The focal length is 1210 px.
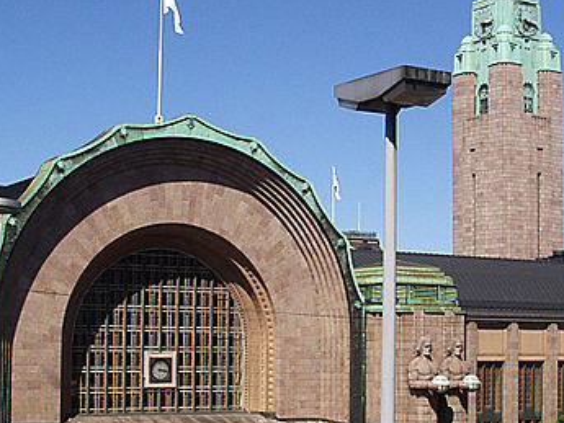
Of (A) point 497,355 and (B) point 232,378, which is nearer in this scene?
(B) point 232,378

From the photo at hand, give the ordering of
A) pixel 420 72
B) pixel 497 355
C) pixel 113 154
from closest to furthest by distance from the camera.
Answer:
pixel 420 72, pixel 113 154, pixel 497 355

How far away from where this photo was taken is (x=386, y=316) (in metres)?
17.7

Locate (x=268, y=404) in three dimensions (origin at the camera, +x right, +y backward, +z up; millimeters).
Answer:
(-553, -50913, -8155)

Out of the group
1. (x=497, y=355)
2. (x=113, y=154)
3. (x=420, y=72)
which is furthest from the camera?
(x=497, y=355)

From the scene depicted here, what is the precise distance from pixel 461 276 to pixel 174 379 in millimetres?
29200

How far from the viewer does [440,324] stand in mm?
53213

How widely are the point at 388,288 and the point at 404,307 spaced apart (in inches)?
1380

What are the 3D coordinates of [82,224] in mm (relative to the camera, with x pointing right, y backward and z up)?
(-7549, -45958, -500)

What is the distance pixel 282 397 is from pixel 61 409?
9.56 metres

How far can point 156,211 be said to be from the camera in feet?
156

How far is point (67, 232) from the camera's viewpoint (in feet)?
150

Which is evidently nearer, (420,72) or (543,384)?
(420,72)

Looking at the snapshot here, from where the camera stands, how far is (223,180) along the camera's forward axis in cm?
4931

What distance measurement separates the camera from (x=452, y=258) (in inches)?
2983

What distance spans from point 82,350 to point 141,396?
10.4ft

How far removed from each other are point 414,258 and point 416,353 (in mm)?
21350

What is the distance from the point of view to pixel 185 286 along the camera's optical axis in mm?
50089

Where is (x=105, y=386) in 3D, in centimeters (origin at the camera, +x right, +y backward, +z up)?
(-698, -4775, -692)

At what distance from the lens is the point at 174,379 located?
4915 centimetres

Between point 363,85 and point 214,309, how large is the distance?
33465 mm

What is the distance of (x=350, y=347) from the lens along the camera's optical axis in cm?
5181

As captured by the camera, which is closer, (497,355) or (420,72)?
(420,72)
